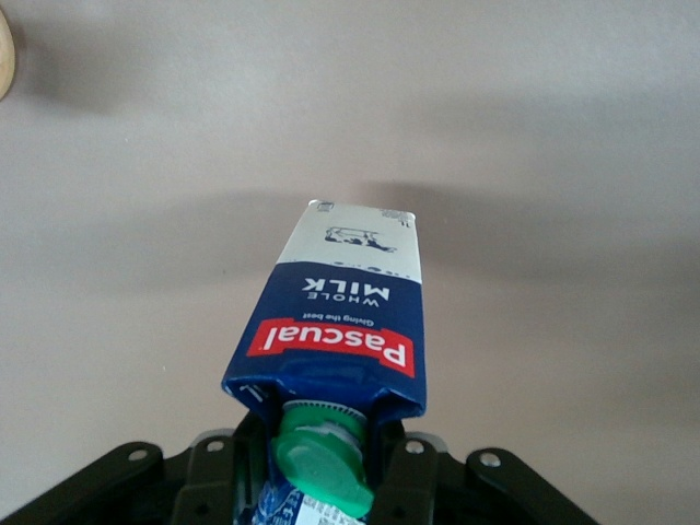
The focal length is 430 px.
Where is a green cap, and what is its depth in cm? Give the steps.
Pixel: (324, 465)
Edge pixels: (312, 497), (346, 408)
Size in the image = sqrt((346 - 312)^2 + (497 - 408)^2) = 95 px
Real size: about 3.1 cm
Depth = focal length * real size / size in the image = 430 * 3.1 / 95 = 14.0 cm
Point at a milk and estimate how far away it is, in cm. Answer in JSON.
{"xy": [340, 317], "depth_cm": 15.7}
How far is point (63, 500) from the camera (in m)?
0.091
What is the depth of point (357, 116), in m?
0.399
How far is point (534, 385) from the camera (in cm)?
50.9
